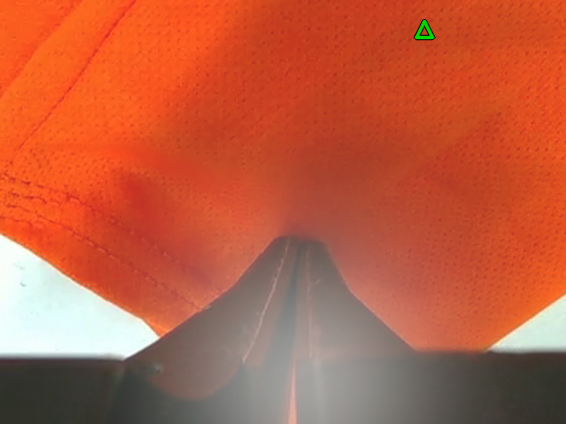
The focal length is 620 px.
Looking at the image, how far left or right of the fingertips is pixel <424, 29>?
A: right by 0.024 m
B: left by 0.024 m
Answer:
A
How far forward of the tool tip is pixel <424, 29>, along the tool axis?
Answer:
0.016 m
